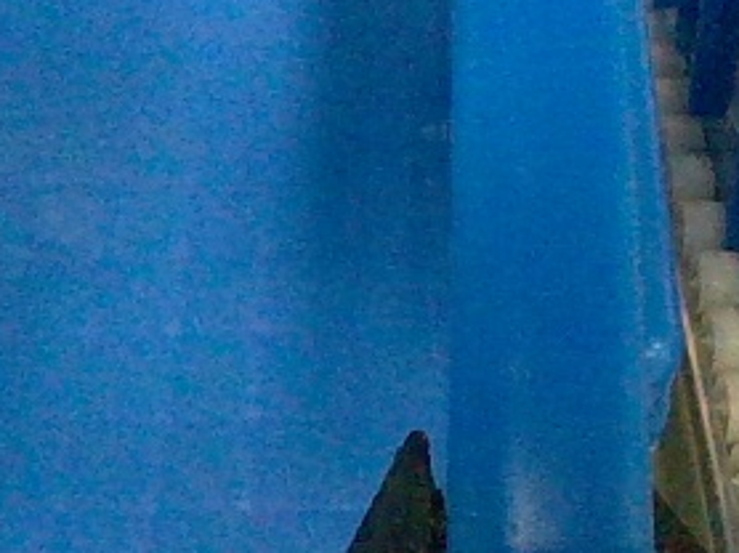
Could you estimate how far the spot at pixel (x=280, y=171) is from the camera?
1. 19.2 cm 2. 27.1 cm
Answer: 2
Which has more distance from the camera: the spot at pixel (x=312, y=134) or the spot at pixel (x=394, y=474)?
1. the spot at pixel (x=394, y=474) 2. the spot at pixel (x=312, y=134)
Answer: 2
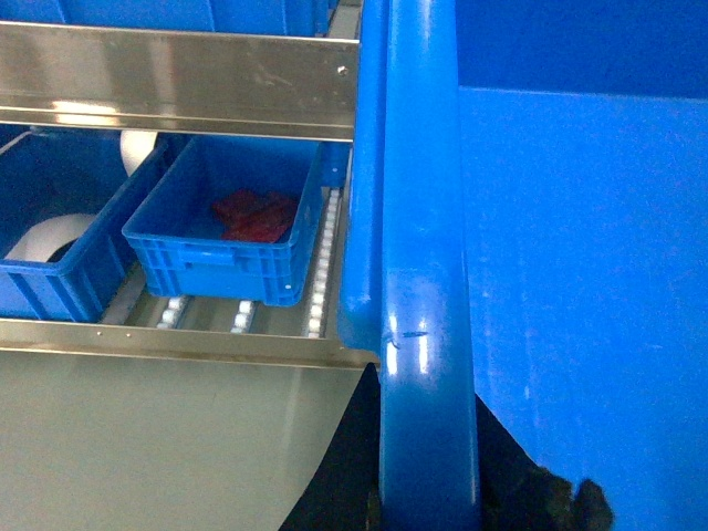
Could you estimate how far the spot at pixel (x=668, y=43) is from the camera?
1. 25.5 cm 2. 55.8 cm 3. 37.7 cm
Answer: 1
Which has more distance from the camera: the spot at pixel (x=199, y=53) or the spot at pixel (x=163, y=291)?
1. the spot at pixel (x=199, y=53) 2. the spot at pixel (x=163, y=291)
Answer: 2
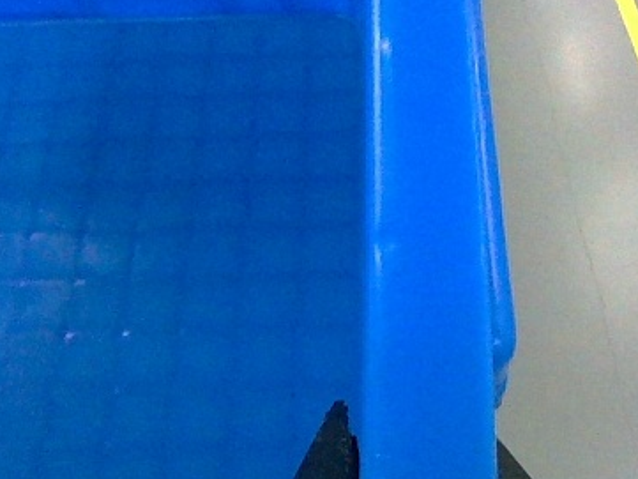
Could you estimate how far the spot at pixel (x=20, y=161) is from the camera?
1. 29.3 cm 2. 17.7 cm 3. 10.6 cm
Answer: 1
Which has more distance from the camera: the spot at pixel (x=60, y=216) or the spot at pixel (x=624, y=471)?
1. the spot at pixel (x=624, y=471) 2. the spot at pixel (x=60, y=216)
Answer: 1
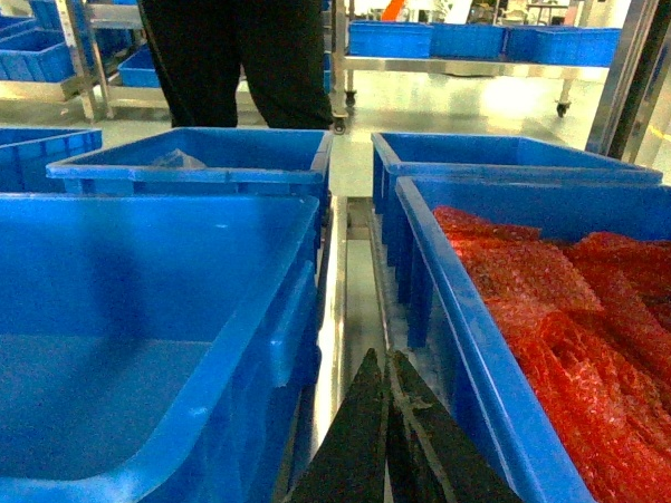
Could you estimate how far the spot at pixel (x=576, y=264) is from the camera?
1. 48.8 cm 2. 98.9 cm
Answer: 1
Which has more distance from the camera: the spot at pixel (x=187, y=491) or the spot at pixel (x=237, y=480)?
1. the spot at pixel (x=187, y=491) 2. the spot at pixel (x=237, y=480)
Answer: 2
